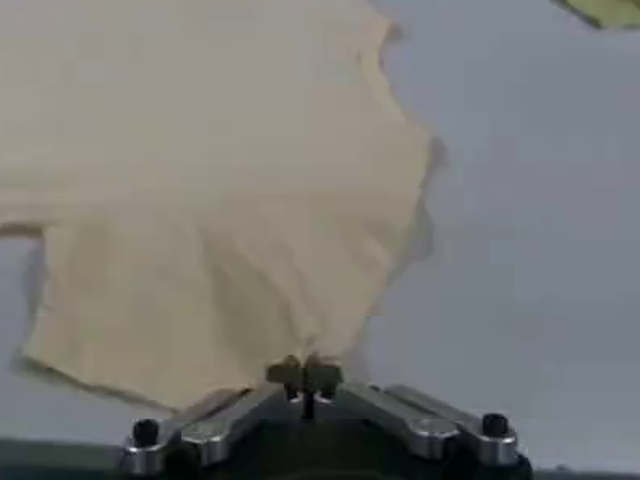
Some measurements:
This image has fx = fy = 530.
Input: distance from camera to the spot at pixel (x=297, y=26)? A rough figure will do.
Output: Roughly 52 cm
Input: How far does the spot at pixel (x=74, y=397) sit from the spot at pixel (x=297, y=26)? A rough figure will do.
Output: Roughly 41 cm
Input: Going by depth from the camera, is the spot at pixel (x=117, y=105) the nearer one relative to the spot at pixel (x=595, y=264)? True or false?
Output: False
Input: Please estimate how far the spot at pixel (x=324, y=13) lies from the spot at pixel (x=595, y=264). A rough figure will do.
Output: Roughly 37 cm
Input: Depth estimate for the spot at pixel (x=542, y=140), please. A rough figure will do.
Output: Roughly 43 cm
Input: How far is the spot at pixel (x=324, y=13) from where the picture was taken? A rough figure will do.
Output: Roughly 55 cm
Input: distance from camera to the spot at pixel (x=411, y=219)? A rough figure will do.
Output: Roughly 34 cm
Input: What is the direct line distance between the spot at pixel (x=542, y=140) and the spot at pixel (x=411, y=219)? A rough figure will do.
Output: Roughly 16 cm
